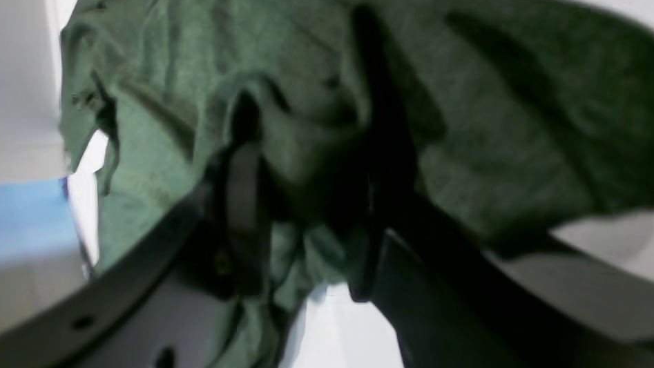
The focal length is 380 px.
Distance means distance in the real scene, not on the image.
> How far is the spot at <27, 219> from the spot at <645, 72>? Tell me briefly.
1092 mm
> Need to know if the spot at <642, 12> is further from the camera than the spot at <27, 219>. Return a boolean.
False
> How far is the spot at <639, 94> from me, looking through this camera? Tell me briefly.
The spot at <639, 94> sits about 65 mm away.
> Compute the depth difference, the spot at <54, 264> minus the spot at <645, 72>. Tell me briefly.
The spot at <54, 264> is farther by 731 mm.
